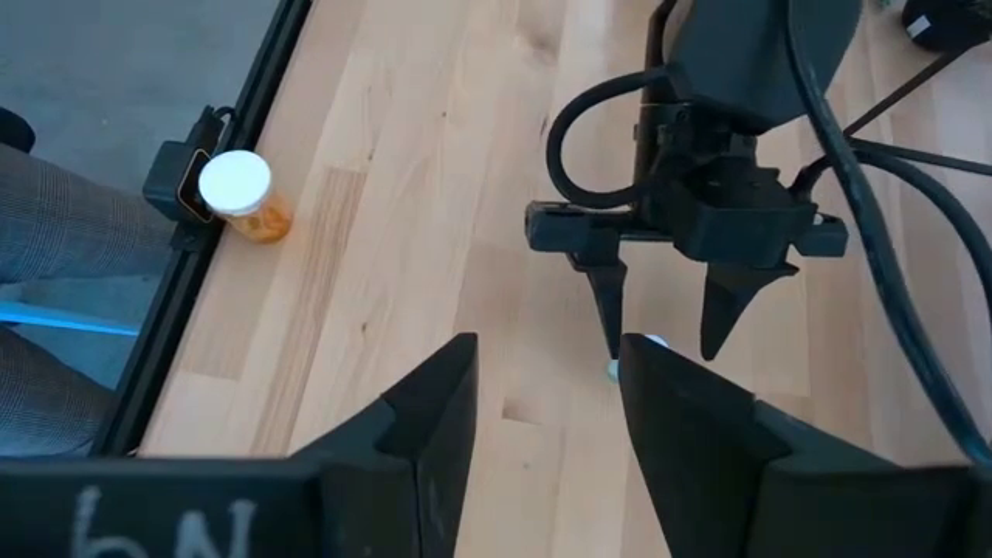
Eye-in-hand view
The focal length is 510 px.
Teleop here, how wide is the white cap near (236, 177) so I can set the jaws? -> about 4.6 centimetres
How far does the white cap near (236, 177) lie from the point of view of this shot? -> about 33.4 centimetres
